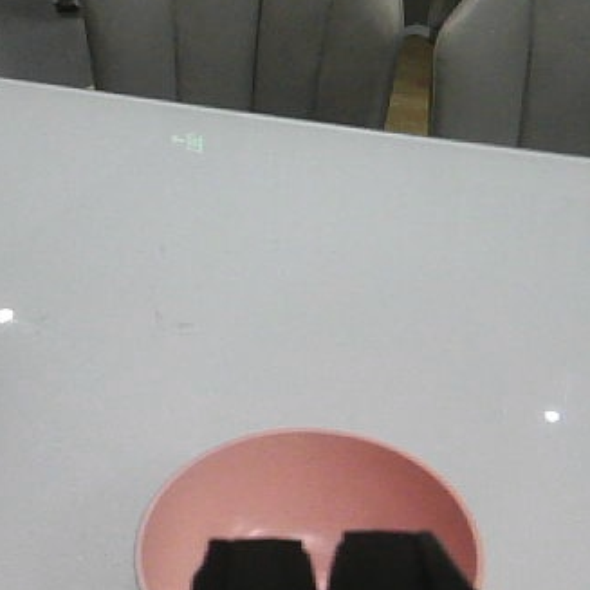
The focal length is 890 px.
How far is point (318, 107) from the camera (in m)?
1.321
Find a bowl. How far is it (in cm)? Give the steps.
Pixel: (300, 484)
Endpoints: (138, 542), (458, 495)
Size in pixels = √((458 − 138)² + (542 − 495)²) = 323 px
True size ≈ 13.4 cm
Distance = focal length × true size / size in pixels = 890 × 13.4 / 323 = 36.9 cm
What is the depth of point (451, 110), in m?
1.177
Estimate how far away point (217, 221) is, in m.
0.710
